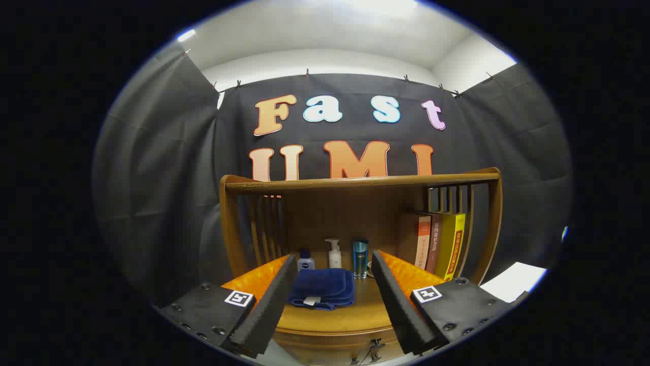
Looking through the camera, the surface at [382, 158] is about 861 mm away.
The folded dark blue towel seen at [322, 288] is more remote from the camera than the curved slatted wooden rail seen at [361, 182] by 148 mm.
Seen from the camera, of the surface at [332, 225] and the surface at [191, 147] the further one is the surface at [191, 147].
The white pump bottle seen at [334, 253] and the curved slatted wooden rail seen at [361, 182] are 409 mm apart.
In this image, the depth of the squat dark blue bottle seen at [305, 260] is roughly 534 mm.
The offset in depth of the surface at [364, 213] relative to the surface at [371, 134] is -285 mm.
